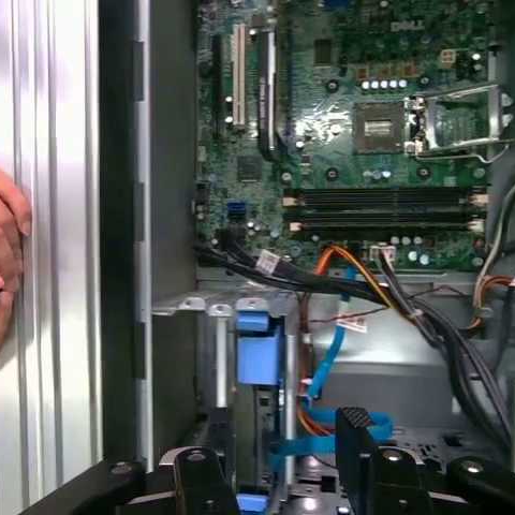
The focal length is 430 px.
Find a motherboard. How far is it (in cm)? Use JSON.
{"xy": [343, 115], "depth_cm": 35.9}
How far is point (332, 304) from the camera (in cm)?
32.2
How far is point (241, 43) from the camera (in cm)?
35.8
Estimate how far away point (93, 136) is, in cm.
41.7
